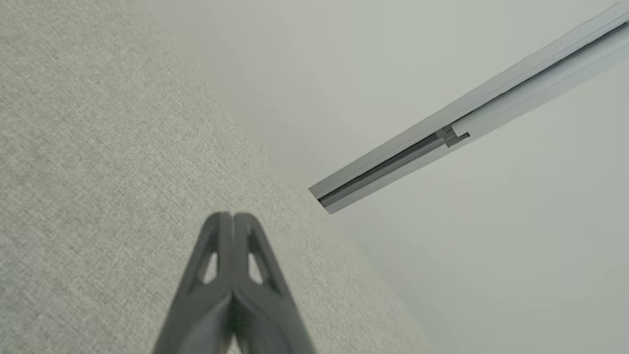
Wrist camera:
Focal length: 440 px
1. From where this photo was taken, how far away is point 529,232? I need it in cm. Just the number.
80.1
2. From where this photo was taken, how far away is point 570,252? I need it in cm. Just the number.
81.4
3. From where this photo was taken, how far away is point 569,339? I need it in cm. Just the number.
90.6
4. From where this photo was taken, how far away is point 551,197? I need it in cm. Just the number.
76.8
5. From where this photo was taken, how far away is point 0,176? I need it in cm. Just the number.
15.6
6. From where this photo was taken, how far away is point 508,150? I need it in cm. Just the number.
73.7
